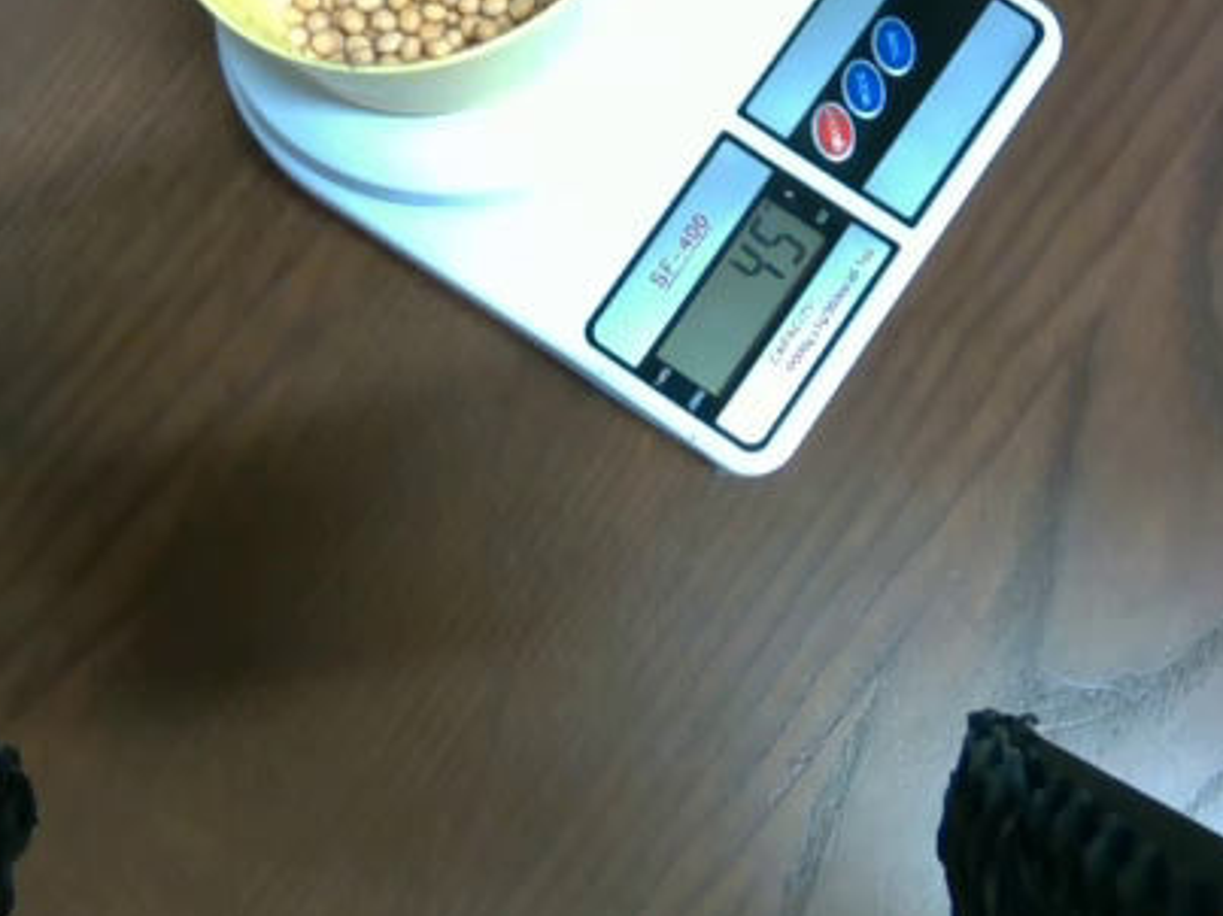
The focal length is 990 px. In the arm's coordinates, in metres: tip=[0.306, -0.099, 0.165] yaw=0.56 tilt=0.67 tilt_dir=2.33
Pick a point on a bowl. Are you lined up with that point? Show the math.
Bowl: pixel (462, 74)
Where the gripper would land if lowered straight down: (586, 696)
Offset right in the image ~ -0.021 m
Offset up in the image ~ 0.137 m
Image right, in the arm's axes = (cos(yaw), sin(yaw)) = (cos(0.56), sin(0.56)) = (0.847, 0.531)
Image up, in the arm's axes = (-sin(yaw), cos(yaw)) = (-0.531, 0.847)
Move = offset right * image right + offset up * image up = -0.021 * (0.847, 0.531) + 0.137 * (-0.531, 0.847) = (-0.091, 0.105) m
Target = tip + move = (0.306, -0.099) + (-0.091, 0.105) = (0.215, 0.006) m
Length of the move = sqrt((-0.091)**2 + 0.105**2) = 0.139 m
Lined up (within 0.02 m)? 0.139 >= 0.02, so no
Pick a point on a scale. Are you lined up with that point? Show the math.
Scale: pixel (684, 207)
Where the gripper would land if lowered straight down: (586, 696)
Offset right in the image ~ 0.028 m
Offset up in the image ~ 0.126 m
Image right, in the arm's axes = (cos(yaw), sin(yaw)) = (cos(0.56), sin(0.56)) = (0.847, 0.531)
Image up, in the arm's axes = (-sin(yaw), cos(yaw)) = (-0.531, 0.847)
Move = offset right * image right + offset up * image up = 0.028 * (0.847, 0.531) + 0.126 * (-0.531, 0.847) = (-0.043, 0.122) m
Target = tip + move = (0.306, -0.099) + (-0.043, 0.122) = (0.263, 0.023) m
Length of the move = sqrt((-0.043)**2 + 0.122**2) = 0.129 m
Lined up (within 0.02 m)? 0.129 >= 0.02, so no
